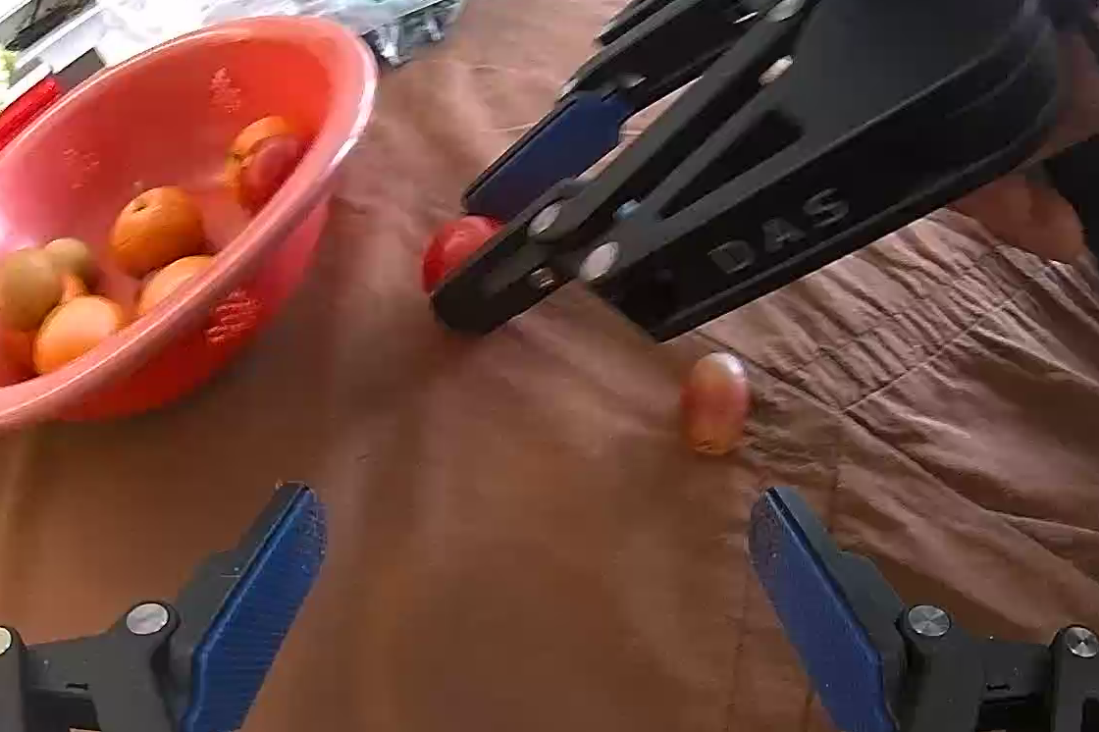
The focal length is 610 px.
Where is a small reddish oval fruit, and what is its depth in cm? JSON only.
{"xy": [443, 248], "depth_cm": 16.5}
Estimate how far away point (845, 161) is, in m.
0.07
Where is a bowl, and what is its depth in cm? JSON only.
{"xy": [153, 120], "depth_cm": 21.8}
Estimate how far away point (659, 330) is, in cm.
9.4
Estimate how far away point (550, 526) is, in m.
0.14
